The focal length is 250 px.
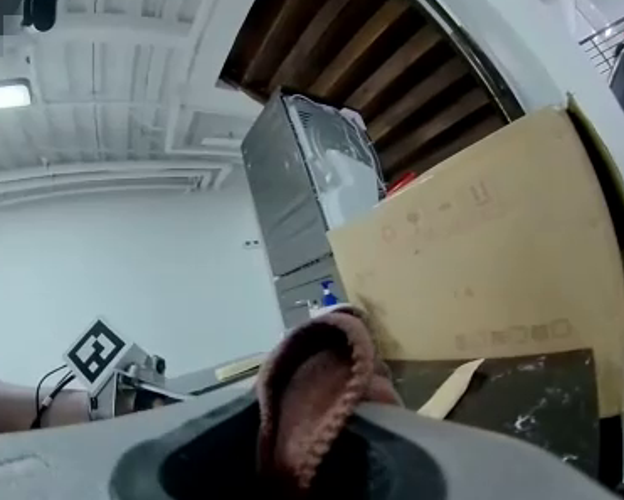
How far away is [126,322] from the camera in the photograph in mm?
1925

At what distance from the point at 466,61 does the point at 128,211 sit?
124.14 inches

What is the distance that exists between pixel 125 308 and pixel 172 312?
457mm

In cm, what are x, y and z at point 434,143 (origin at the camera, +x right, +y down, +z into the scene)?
(103.9, -88.6, 200.4)

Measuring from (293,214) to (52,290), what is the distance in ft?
7.661

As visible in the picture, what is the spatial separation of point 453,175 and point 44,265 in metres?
2.943

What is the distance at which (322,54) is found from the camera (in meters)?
1.581

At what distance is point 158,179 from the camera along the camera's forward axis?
2.389 m

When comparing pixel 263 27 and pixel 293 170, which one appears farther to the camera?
pixel 263 27

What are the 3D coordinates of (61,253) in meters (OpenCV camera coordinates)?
(-2.335, -0.002, 1.725)

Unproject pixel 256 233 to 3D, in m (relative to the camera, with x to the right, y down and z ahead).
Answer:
(-0.678, -0.212, 3.071)

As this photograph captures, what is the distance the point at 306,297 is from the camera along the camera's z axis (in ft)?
3.728

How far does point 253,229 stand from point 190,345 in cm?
153.6

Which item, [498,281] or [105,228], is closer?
[498,281]

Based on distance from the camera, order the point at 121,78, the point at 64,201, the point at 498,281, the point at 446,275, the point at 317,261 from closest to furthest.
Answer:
the point at 498,281 → the point at 446,275 → the point at 317,261 → the point at 121,78 → the point at 64,201

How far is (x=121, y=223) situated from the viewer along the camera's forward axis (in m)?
2.163

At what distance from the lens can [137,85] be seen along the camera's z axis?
1.561 m

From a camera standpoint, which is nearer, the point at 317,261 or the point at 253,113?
the point at 317,261

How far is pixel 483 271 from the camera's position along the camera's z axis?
38.5 cm

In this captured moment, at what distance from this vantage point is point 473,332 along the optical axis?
0.407 meters

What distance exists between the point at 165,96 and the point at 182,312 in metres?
2.018

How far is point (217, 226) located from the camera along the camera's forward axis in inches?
110.19

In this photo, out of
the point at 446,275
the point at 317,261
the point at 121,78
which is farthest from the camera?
the point at 121,78
